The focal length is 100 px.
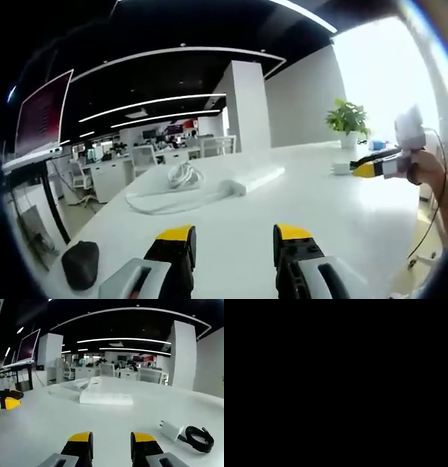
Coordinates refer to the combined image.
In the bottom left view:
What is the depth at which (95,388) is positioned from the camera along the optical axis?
0.564 m

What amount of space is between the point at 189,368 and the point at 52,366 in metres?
5.489

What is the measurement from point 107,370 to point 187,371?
2.297m

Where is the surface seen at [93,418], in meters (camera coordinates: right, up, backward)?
(-0.052, -0.099, -0.252)

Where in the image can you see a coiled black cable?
[199,438]

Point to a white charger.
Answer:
[170, 431]

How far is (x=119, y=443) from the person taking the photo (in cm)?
16.2

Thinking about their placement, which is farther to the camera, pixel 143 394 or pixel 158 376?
pixel 158 376

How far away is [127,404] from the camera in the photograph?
36.0 centimetres

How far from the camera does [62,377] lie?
11.023 feet

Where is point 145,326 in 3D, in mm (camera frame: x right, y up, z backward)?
(1270, 2234, -3055)

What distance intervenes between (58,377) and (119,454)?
13.104 feet

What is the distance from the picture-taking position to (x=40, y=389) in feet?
1.593

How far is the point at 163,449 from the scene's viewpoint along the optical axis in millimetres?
133

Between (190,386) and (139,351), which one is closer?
(190,386)

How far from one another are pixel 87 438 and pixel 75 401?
1.008 feet

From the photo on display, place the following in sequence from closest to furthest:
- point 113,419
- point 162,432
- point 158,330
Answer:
point 162,432 < point 113,419 < point 158,330

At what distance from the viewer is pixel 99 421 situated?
239mm

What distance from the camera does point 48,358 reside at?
3.784 metres

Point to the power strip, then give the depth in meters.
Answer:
(106,398), 0.360 meters
